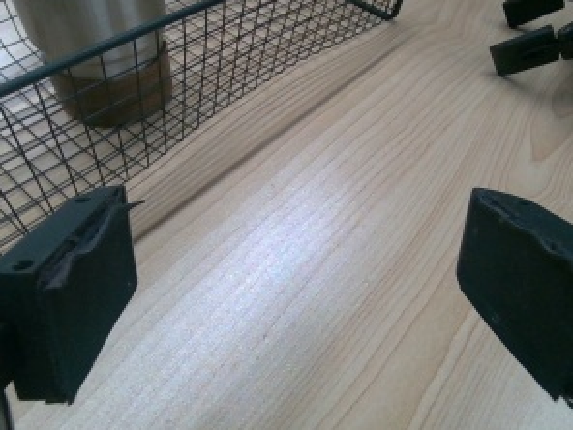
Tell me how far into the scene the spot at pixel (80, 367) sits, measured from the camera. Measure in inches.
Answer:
About 3.0 inches.
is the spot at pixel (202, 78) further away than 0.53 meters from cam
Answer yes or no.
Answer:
No.
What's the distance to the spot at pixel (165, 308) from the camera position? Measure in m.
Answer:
About 0.182 meters.
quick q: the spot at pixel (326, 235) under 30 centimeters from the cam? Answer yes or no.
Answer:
Yes.
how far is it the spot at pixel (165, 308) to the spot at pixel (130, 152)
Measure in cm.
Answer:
About 9.9 centimeters.
